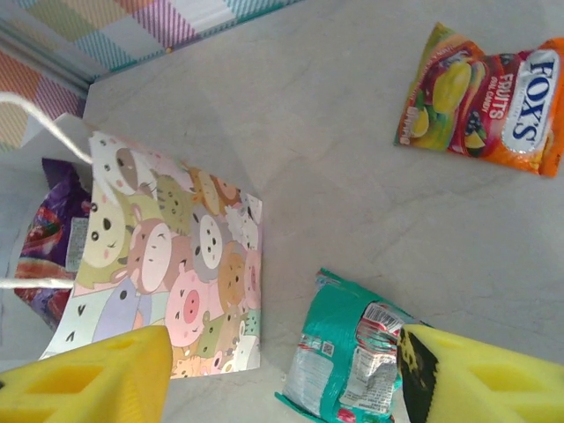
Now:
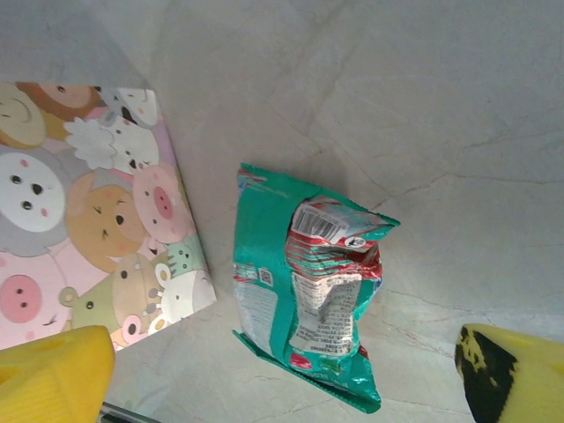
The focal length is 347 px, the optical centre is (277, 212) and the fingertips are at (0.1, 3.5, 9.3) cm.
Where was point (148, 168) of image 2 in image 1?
[253, 251]
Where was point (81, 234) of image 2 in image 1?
[222, 279]
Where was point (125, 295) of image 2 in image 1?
[224, 333]
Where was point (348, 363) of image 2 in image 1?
[384, 422]
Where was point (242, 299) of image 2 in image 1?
[301, 363]
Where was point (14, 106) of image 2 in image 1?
[210, 187]
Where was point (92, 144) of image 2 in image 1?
[234, 224]
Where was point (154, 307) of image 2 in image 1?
[231, 351]
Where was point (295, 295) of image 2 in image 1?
[351, 365]
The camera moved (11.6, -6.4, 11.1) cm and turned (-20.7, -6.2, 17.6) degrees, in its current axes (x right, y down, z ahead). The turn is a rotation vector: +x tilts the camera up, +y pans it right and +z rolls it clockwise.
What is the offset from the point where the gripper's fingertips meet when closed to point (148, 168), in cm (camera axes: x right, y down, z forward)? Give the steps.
In image 1: (253, 251)
Lens distortion: small
With the camera's turn undone = (253, 251) rotated by (20.7, 6.2, -17.6) degrees = (284, 125)
Parallax in x = 284 - 148 = 136 px
Pixels from centre = 284 - 277 = 7 px
Depth = (focal length × move right - pixels from centre × move ahead) / parallax = (347 × 11.6 - 7 × 11.1) / 136 = (4025.2 - 77.7) / 136 = 3947.5 / 136 = 29.0 cm
Right of the camera = (x - centre x) × depth / focal length = (148 - 277) × 29.0 / 347 = -10.8 cm
Down from the camera = (y - centre y) × depth / focal length = (168 - 212) × 29.0 / 347 = -3.7 cm
From the fingertips = (right, down, depth) - fingertips = (-10.8, -3.7, 29.0) - (0.1, 3.5, 9.3) = (-10.9, -7.2, 19.7) cm
Between the fingers? no
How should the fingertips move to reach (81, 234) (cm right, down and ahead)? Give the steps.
In image 1: (222, 279)
Lens distortion: small
With the camera's turn undone = (222, 279) rotated by (20.7, 6.2, -17.6) degrees = (263, 162)
Parallax in x = 263 - 81 = 182 px
Pixels from centre = 263 - 277 = -14 px
Depth = (focal length × move right - pixels from centre × move ahead) / parallax = (347 × 11.6 - (-14) × 11.1) / 182 = (4025.2 - (-155.4)) / 182 = 4180.6 / 182 = 23.0 cm
Right of the camera = (x - centre x) × depth / focal length = (81 - 277) × 23.0 / 347 = -13.0 cm
Down from the camera = (y - centre y) × depth / focal length = (234 - 212) × 23.0 / 347 = 1.5 cm
From the fingertips = (right, down, depth) - fingertips = (-13.0, 1.5, 23.0) - (0.1, 3.5, 9.3) = (-13.1, -2.0, 13.7) cm
Between the fingers? no
